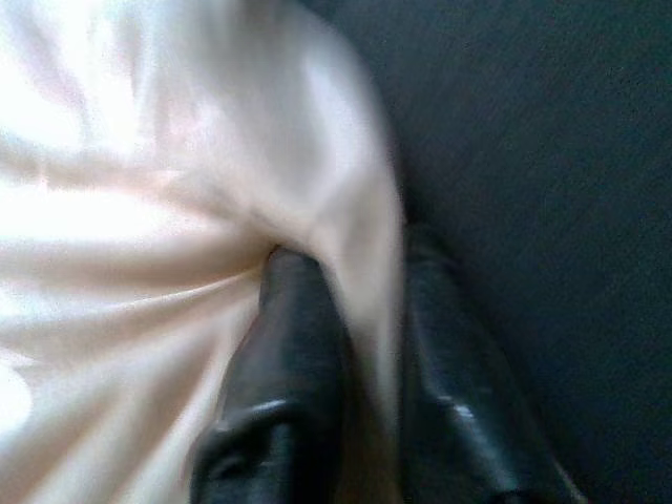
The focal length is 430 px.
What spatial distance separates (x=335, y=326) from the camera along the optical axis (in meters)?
0.058

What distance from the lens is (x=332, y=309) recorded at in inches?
2.36
